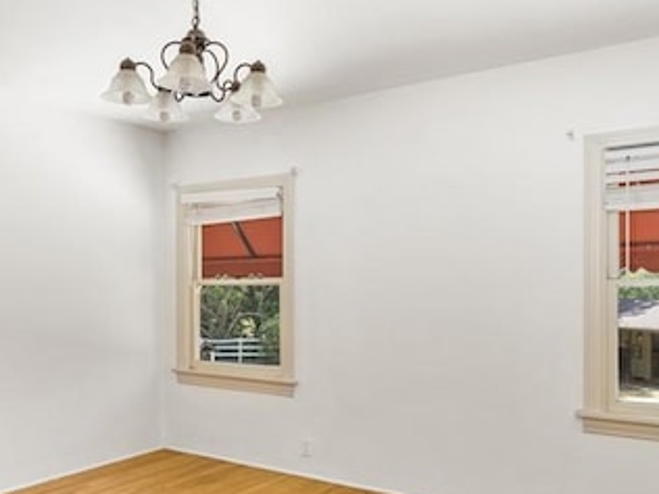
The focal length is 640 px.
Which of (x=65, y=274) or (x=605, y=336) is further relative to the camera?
(x=65, y=274)

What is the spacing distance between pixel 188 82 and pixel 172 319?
3353 mm

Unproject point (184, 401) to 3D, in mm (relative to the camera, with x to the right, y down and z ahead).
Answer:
(-1236, 1313, 5273)

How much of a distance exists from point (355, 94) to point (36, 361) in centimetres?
295

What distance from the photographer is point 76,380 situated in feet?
15.3

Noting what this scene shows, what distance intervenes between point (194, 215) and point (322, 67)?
6.36 feet

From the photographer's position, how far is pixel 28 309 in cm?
435

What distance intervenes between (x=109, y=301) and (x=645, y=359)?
3.76 m

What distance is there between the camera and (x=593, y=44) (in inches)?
146

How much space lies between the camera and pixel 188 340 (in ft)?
17.4

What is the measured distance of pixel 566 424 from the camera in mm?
3745

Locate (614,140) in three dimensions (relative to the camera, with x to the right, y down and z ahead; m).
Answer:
(1.56, -0.58, 3.70)

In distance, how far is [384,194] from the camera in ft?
14.4

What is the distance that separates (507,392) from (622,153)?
1.52 metres

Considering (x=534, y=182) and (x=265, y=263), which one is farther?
(x=265, y=263)

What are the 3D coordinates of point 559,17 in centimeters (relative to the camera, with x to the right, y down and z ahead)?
(113, -113, 332)

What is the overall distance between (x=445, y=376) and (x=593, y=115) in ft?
5.80

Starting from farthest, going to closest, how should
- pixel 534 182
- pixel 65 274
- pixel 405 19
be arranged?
pixel 65 274, pixel 534 182, pixel 405 19

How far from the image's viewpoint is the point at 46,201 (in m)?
4.51

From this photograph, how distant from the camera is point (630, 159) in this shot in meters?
3.69

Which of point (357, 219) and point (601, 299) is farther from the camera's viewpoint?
point (357, 219)

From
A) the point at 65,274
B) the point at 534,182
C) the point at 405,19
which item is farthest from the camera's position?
the point at 65,274

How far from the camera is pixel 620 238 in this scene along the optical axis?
3750mm
